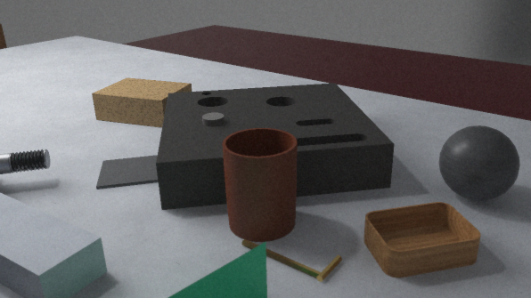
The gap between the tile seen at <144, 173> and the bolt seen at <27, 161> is 0.046m.
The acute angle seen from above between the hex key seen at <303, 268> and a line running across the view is 37°.
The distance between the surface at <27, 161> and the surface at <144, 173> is 0.108m.
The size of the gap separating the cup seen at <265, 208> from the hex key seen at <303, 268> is 0.003m.
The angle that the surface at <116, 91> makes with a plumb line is 89°.
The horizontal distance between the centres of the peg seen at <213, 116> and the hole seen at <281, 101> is 0.095m.
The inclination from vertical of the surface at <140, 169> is 90°.
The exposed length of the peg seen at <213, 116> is 0.007m.
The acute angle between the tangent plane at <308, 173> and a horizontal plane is 90°.
